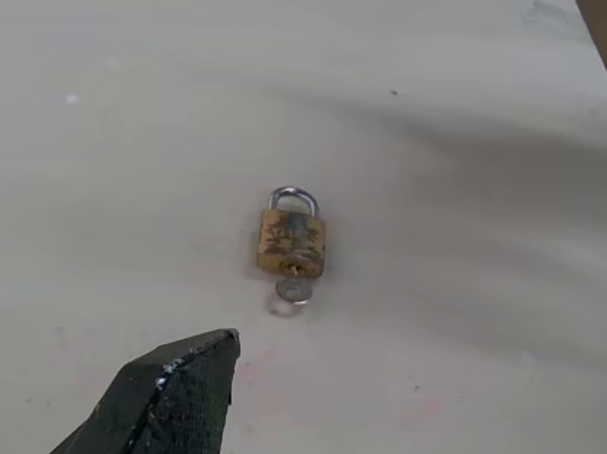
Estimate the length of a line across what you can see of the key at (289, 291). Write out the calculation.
True span ≈ 1.2 cm
Opposite edges: (276, 291), (313, 291)
Span in pixels = 313 − 276 = 37 px
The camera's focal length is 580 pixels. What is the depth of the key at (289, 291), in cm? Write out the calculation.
Distance = focal length × true span / span in pixels = 580 × 1.2 / 37 = 18.8 cm
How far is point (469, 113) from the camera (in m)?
0.300
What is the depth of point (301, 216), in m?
0.205
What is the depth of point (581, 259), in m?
0.237
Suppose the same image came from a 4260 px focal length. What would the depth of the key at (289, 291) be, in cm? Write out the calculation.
Distance = focal length × true span / span in pixels = 4260 × 1.2 / 37 = 138.2 cm
